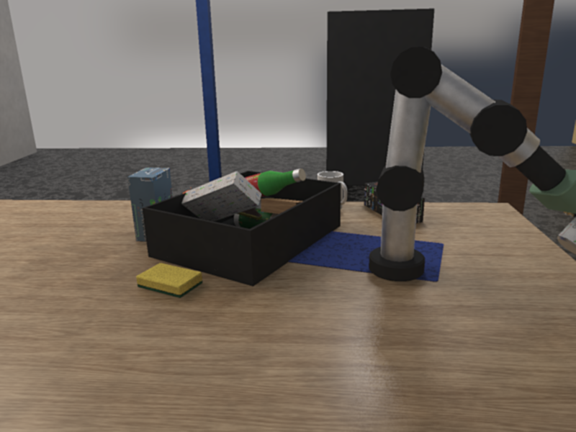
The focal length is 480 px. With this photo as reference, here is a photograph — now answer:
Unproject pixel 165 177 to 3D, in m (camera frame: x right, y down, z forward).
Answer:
(-0.309, -0.098, 1.206)

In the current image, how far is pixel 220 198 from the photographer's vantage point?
3.652ft

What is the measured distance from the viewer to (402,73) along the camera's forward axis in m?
0.838

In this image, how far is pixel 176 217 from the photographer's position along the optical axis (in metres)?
1.017

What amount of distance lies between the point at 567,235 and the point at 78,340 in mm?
870

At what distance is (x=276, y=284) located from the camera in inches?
37.85

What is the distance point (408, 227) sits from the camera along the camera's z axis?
944mm

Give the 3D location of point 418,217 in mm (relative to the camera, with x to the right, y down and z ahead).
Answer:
(352, 5, 1280)

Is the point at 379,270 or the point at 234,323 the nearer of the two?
the point at 234,323

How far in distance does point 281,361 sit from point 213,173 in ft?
6.372

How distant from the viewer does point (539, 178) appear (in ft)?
2.758

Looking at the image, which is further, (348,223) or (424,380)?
(348,223)

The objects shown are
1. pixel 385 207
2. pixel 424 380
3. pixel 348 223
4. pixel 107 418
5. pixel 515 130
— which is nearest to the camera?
pixel 107 418

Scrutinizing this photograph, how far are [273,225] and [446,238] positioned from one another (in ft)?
1.529

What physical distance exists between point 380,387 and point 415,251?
41.2 centimetres

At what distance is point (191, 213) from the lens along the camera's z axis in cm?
120.2

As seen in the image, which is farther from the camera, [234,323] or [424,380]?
[234,323]

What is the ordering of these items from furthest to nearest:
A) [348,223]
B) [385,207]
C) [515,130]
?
[348,223] > [385,207] > [515,130]

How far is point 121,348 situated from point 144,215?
0.378m

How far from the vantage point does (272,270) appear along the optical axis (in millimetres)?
1010

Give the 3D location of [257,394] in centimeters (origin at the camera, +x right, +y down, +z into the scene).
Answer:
(-4.2, 24.5, 65.3)

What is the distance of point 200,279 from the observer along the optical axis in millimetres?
965

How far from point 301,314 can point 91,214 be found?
84.4 cm
